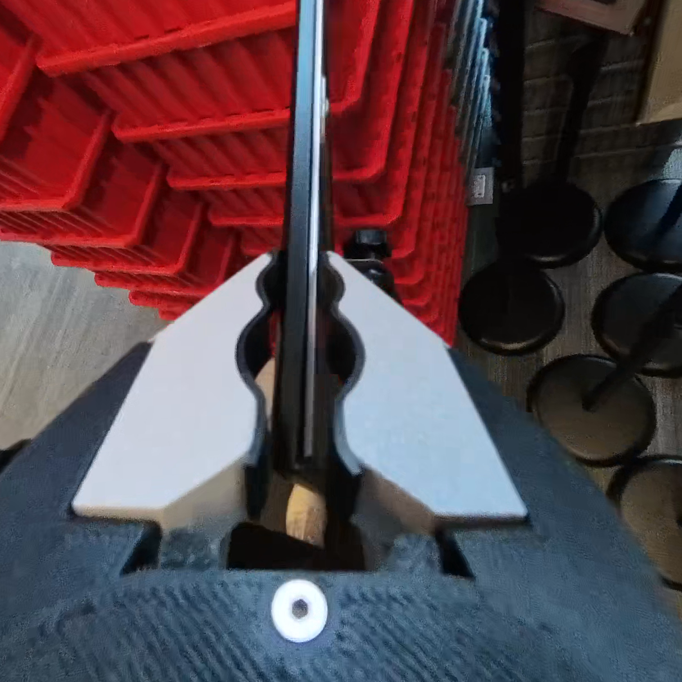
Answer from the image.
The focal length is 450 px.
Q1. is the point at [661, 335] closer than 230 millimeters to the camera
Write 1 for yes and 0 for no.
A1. 0

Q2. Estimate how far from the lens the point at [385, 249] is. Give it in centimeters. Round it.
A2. 34

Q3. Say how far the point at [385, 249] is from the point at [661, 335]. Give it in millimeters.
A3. 427

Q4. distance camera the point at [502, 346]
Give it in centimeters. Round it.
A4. 115

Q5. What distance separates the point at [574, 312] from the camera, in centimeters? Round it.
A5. 116

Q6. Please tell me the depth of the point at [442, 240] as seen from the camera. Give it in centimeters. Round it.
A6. 88

